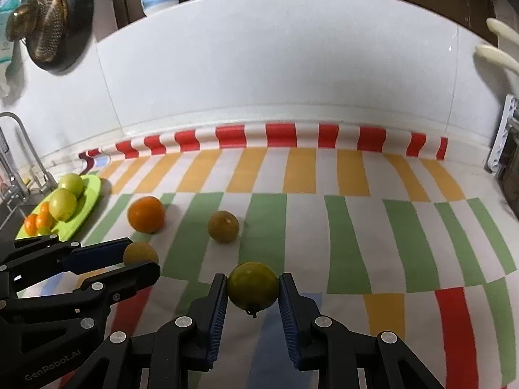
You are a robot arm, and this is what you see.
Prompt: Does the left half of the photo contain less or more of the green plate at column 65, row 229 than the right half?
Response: more

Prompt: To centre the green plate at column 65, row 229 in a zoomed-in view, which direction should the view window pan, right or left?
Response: left

